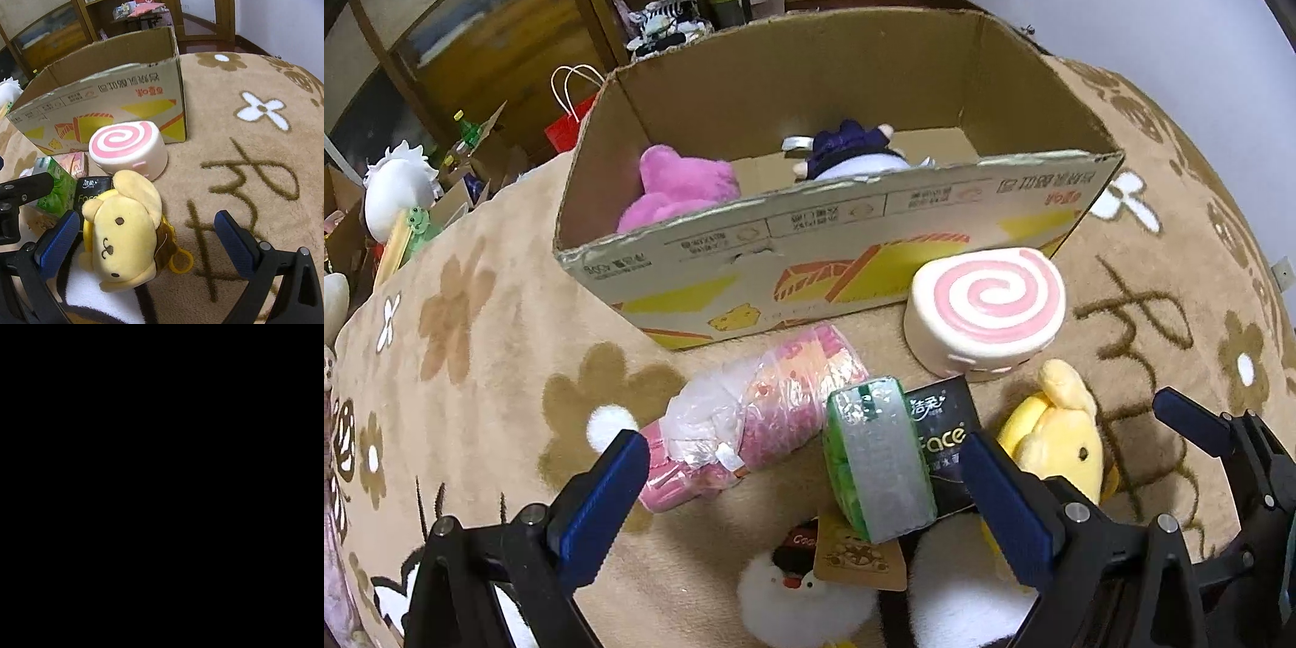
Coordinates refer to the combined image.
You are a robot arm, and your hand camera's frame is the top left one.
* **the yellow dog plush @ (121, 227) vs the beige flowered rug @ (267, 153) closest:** yellow dog plush
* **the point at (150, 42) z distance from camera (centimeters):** 20
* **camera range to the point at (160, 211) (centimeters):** 13
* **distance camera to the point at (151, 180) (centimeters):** 18
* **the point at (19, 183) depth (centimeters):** 8
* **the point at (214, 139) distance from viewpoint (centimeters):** 20
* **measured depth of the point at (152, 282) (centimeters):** 13
